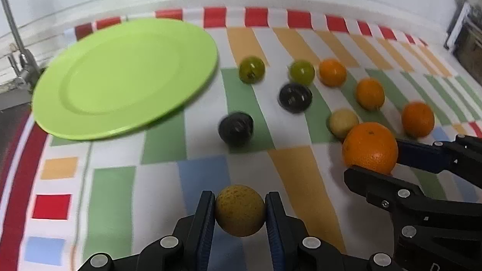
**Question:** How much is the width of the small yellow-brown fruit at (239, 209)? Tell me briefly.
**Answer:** Just about 0.024 m.

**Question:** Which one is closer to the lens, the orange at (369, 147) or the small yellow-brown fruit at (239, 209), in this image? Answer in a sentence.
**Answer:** That would be the small yellow-brown fruit.

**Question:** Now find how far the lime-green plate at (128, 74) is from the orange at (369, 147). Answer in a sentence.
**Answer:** That's roughly 0.236 m.

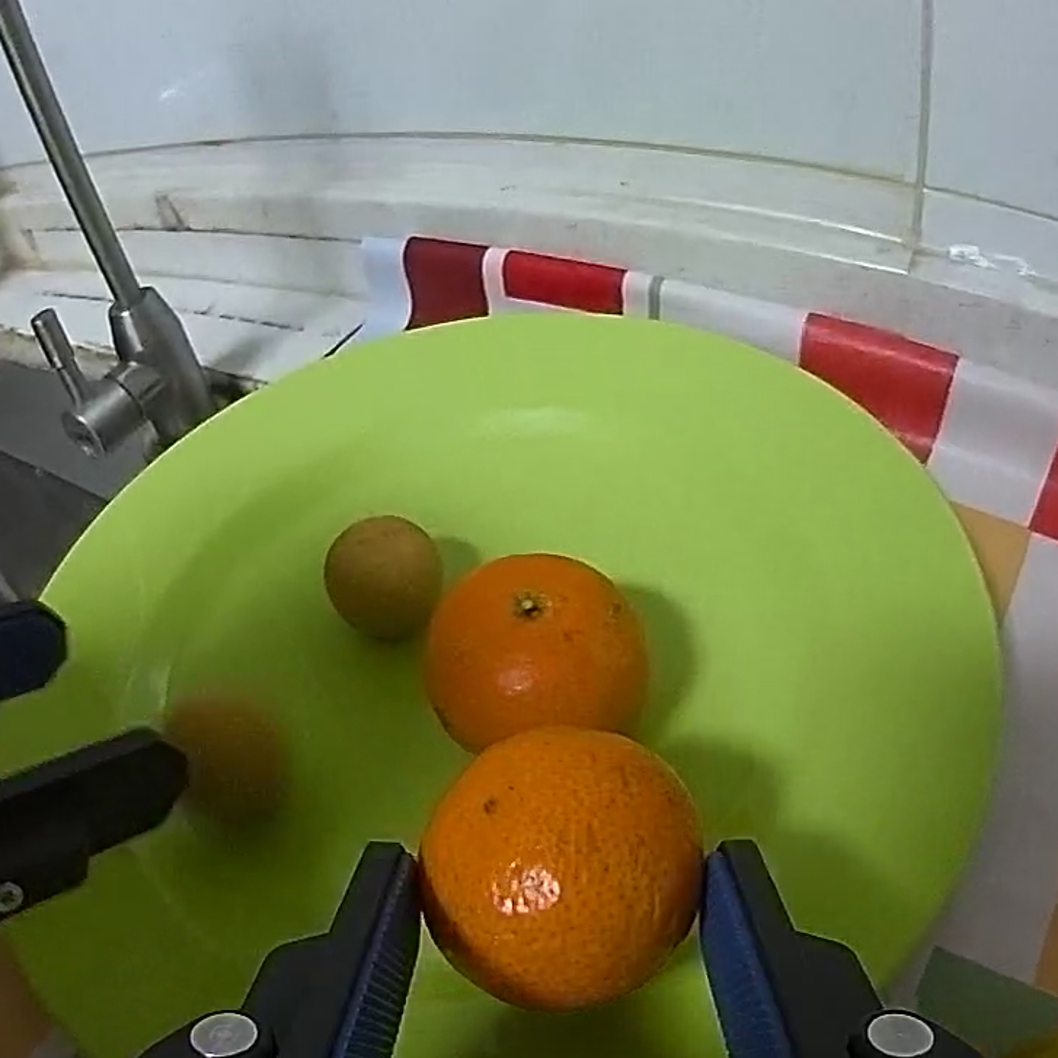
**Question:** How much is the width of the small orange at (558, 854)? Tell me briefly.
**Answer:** Just about 0.037 m.

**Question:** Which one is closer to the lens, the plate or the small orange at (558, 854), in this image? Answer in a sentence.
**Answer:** That would be the small orange.

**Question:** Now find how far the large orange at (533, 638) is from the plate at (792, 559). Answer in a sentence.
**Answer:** That's roughly 0.066 m.

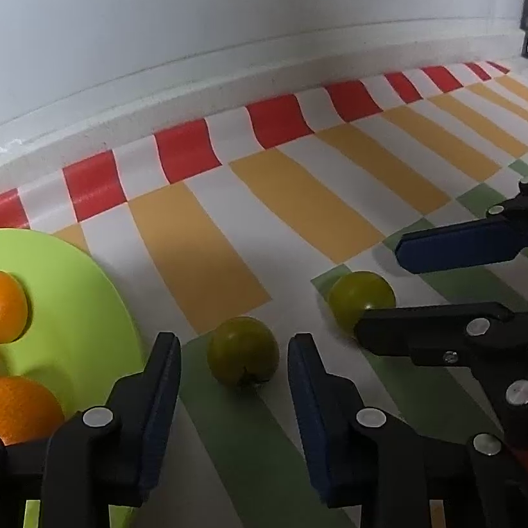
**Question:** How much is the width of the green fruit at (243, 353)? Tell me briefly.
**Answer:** Just about 0.026 m.

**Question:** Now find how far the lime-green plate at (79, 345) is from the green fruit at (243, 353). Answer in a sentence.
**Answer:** That's roughly 0.069 m.

